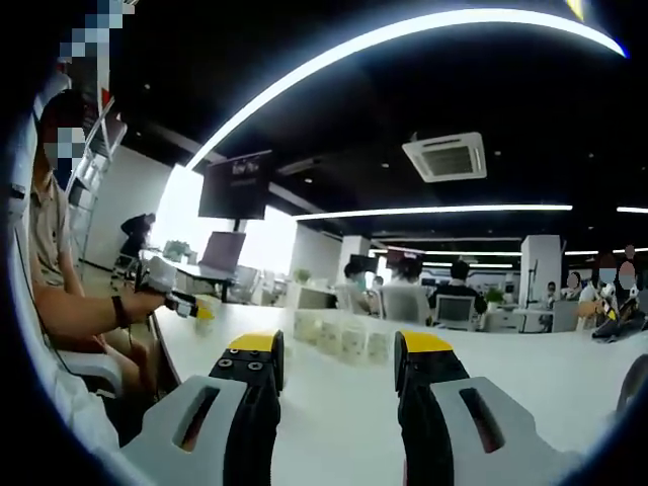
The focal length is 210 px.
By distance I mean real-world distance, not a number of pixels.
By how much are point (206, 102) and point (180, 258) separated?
2342 millimetres

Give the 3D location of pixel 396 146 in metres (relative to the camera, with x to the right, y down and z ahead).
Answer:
(0.856, -1.273, 2.801)

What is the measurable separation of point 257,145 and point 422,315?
3634mm

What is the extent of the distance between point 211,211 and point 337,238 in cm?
572.4

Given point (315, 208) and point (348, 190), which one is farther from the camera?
point (315, 208)

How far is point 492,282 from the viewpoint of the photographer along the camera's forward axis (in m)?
4.716

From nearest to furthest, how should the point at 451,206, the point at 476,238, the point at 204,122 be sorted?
the point at 204,122 → the point at 451,206 → the point at 476,238

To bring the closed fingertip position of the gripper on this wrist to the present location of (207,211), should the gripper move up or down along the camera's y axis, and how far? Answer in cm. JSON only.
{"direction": "up", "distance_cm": 20.5}

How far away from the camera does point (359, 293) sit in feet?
7.421

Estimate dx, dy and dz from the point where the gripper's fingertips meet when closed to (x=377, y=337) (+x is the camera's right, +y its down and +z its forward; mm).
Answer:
(88, 194, 350)

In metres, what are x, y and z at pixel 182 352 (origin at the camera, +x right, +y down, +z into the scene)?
(-0.288, 0.220, 0.280)

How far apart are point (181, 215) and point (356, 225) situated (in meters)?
4.578

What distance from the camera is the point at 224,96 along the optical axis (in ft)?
7.315

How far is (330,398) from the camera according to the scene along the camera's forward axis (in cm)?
27.6

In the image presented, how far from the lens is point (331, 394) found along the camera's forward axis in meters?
0.291

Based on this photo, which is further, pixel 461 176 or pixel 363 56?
pixel 461 176

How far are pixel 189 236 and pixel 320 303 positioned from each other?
331.6 cm

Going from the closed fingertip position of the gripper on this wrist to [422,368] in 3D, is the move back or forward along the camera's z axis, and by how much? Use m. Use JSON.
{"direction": "back", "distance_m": 0.052}

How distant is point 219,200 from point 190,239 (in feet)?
12.853

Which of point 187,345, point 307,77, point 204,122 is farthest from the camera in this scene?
point 204,122

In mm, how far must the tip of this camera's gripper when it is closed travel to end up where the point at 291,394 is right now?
258

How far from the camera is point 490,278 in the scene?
189.43 inches

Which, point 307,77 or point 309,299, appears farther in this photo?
point 309,299

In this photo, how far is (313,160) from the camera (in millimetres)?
3641

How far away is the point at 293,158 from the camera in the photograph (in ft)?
12.095

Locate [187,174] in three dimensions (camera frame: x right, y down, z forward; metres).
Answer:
(-3.493, -1.433, 4.033)

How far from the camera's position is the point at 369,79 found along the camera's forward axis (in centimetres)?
181.8
